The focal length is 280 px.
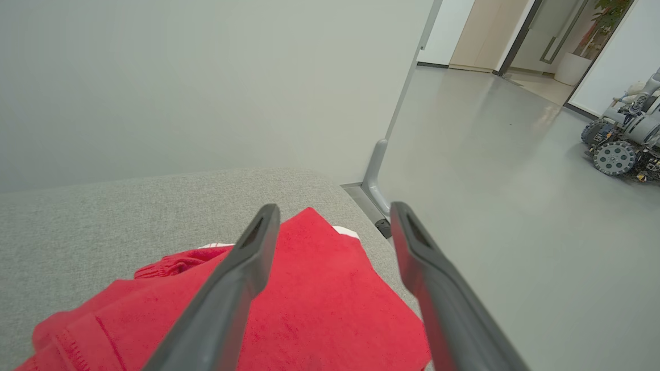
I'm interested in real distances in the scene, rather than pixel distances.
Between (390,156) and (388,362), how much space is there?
1.455m

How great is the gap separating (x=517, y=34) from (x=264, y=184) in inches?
154.95

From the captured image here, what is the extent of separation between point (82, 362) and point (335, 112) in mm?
683

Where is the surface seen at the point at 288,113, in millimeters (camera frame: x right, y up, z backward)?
(-99, 172, -675)

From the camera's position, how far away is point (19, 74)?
0.411 m

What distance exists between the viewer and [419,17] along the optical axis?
678 millimetres

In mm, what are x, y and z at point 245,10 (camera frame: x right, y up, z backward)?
(-155, 321, -508)

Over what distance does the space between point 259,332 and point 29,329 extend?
16.5cm

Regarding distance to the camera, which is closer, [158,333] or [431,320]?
[431,320]

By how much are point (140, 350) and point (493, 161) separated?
1905 millimetres

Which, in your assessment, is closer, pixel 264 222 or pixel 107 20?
pixel 264 222

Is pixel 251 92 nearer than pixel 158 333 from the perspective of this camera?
No

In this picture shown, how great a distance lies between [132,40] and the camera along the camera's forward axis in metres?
0.456

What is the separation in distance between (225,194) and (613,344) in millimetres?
1174

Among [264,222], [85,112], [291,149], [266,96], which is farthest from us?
[291,149]

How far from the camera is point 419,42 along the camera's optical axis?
27.92 inches

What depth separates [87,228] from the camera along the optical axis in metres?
0.256

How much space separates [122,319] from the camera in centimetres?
14.3

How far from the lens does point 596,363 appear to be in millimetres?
740

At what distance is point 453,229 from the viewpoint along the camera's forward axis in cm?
120.0

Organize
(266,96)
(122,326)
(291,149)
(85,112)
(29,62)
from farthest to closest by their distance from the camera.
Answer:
1. (291,149)
2. (266,96)
3. (85,112)
4. (29,62)
5. (122,326)

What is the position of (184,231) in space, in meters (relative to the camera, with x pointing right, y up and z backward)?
(-0.146, -0.047, -0.278)

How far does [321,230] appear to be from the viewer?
24.3 centimetres
